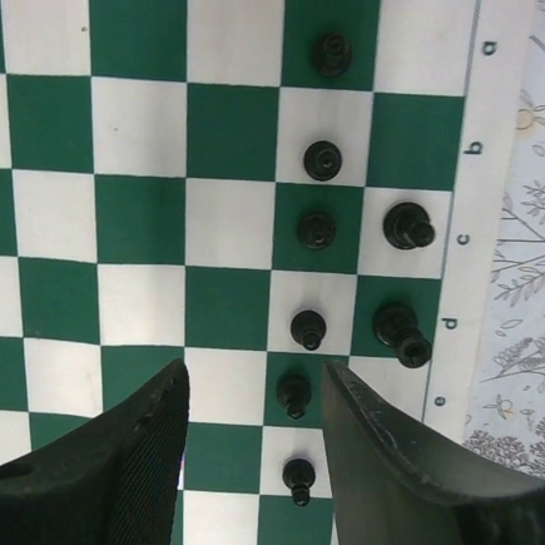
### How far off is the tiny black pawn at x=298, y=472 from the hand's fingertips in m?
0.122 metres.

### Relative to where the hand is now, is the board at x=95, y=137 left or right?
Left.

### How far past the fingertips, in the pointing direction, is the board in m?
0.112 metres.

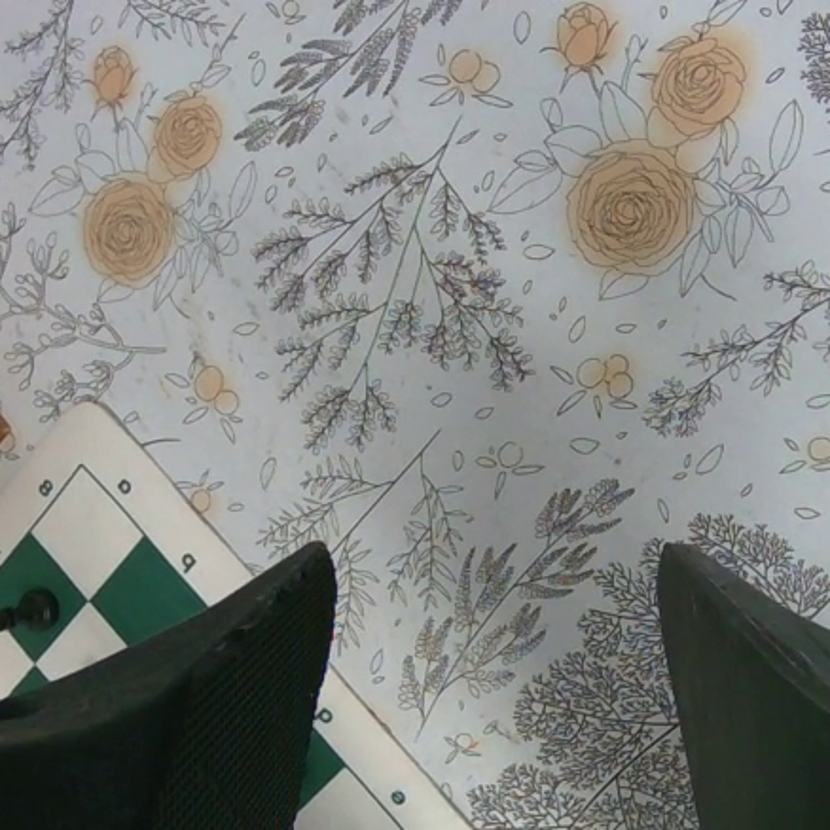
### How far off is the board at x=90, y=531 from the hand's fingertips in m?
0.220 metres.

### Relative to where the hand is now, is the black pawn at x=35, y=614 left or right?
Left.

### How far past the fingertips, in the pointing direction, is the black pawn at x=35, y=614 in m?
0.070 metres.

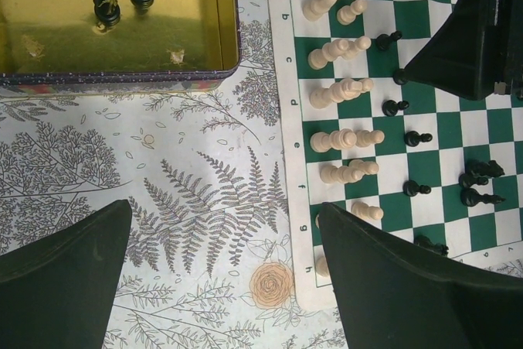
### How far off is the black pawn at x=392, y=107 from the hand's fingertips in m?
0.233 metres.

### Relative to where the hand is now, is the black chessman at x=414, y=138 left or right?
Right.

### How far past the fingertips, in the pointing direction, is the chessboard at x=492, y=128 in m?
0.177 metres.

